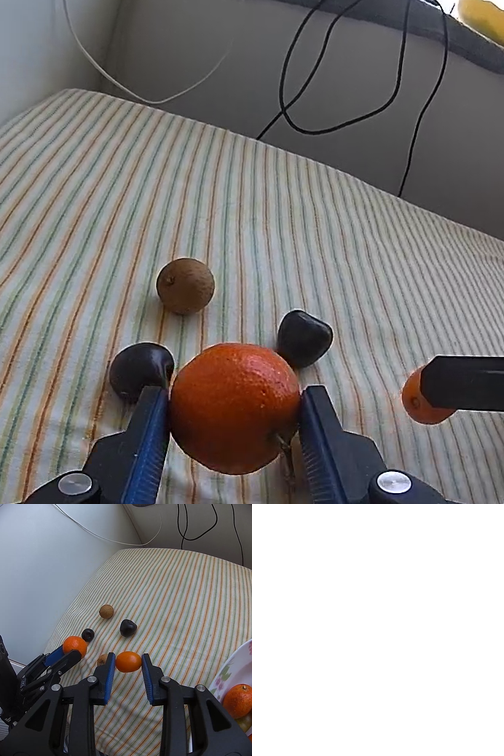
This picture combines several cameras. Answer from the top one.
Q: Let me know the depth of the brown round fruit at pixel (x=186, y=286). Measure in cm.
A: 19 centimetres
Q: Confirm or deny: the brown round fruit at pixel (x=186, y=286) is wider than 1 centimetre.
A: Yep
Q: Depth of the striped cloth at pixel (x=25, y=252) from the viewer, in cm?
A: 20 centimetres
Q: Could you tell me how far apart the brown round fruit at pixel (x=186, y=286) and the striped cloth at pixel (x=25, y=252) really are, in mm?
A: 82 millimetres
